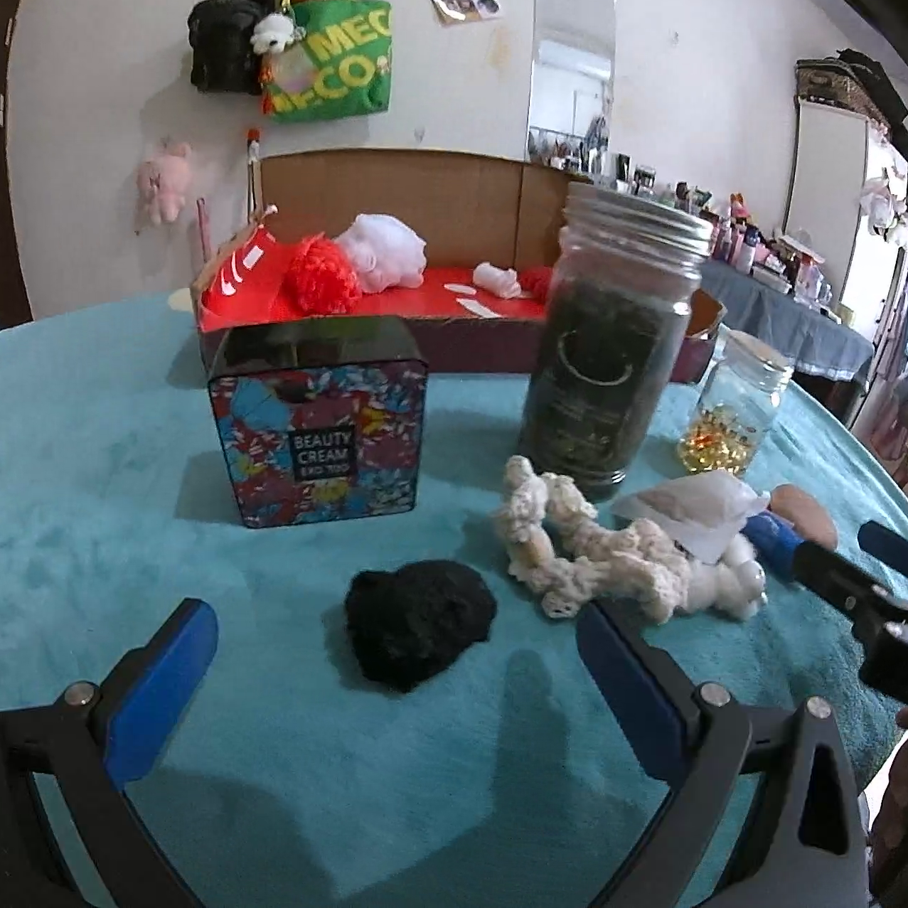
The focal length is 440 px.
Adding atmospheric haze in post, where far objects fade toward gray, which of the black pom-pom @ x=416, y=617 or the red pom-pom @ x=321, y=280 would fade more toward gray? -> The red pom-pom
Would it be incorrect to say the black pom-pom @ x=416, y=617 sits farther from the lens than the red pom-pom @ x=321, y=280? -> Yes
